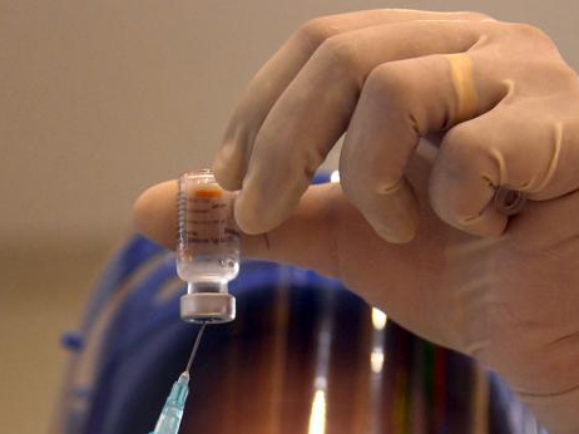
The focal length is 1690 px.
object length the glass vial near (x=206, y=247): 1.6 inches
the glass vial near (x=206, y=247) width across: 0.6 inches
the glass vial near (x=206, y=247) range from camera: 17.6 inches
